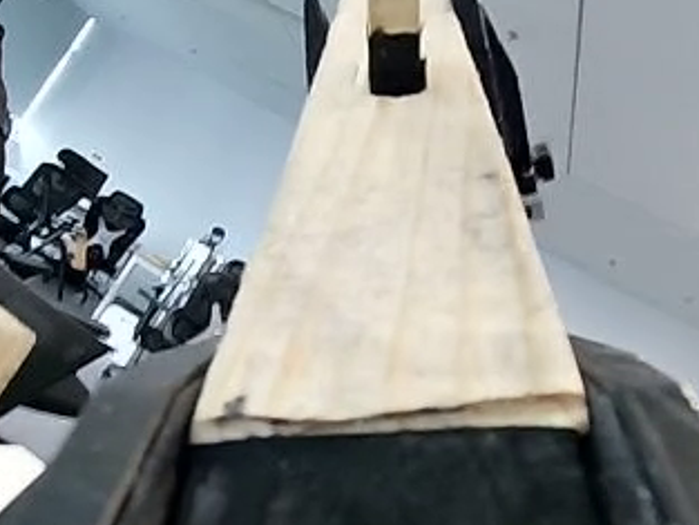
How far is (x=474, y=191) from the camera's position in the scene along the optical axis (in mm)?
98

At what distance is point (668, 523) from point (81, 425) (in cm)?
5.5

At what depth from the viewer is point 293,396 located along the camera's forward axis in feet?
0.237

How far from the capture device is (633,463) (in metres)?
0.061

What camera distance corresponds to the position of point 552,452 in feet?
0.219

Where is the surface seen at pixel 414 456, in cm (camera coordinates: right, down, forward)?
(0.7, 2.0, 6.8)

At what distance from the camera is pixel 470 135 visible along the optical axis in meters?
0.108

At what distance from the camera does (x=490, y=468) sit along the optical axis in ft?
0.217

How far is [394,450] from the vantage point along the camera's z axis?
0.068 meters

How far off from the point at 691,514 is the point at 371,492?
2.8 centimetres

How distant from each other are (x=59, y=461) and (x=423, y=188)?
0.060 metres

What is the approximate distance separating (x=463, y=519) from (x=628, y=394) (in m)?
0.021

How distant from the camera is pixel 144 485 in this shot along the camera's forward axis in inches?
2.44

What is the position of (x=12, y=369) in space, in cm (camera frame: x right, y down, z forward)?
(-10.7, 3.5, 22.0)

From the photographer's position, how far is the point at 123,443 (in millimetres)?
65

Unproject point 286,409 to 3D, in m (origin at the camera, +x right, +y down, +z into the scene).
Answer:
(-0.007, 0.016, 0.071)

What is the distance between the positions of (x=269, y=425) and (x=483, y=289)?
3.2 centimetres
